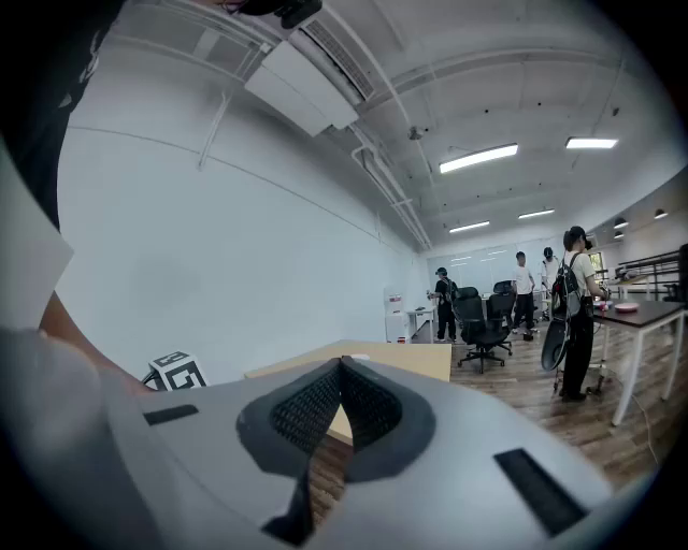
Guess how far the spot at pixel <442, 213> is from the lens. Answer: about 4084 millimetres
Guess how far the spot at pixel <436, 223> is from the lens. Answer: about 4716 millimetres
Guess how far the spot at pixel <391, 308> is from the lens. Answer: about 2369 millimetres
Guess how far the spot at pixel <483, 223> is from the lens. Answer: about 3338 millimetres
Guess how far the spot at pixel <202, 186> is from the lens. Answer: about 685 millimetres
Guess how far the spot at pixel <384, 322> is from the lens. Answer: about 2338 millimetres
